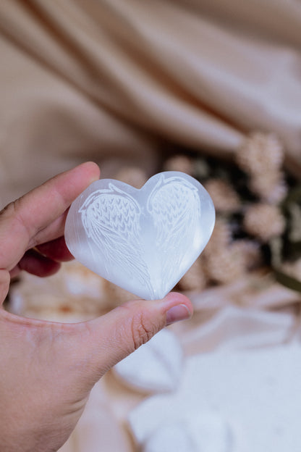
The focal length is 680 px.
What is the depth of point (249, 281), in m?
0.46
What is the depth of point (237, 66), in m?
0.46
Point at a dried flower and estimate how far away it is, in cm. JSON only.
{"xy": [260, 153], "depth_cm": 43.0}
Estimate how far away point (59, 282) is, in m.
0.47
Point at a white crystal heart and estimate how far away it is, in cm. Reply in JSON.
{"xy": [140, 231], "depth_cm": 34.1}
